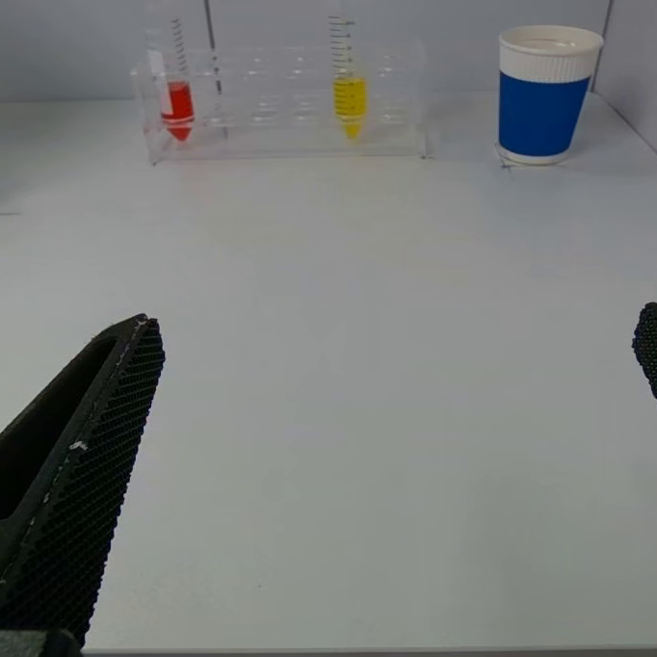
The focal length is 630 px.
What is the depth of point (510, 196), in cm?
47.2
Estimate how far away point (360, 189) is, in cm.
48.6
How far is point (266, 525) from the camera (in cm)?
25.1
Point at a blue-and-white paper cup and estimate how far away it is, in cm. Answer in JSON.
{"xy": [549, 54], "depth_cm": 44.9}
